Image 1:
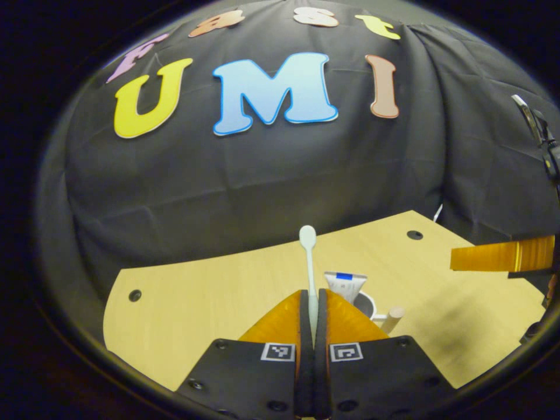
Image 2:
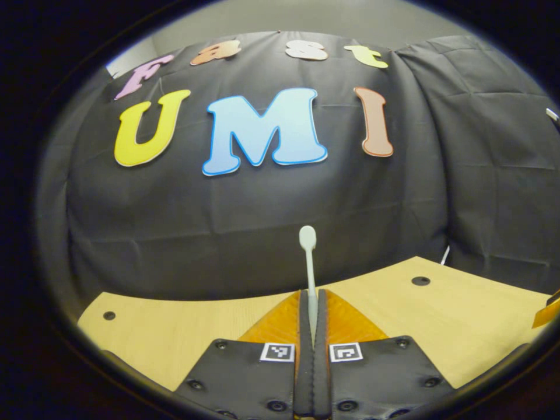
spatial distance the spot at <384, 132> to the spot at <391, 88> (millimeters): 337
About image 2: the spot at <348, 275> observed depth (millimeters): 592
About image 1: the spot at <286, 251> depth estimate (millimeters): 510
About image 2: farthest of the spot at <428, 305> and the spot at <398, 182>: spot at <398, 182>
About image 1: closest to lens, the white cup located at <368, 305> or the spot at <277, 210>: white cup located at <368, 305>
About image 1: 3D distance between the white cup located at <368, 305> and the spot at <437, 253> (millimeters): 368
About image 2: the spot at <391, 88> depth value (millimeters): 591
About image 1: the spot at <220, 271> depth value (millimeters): 450
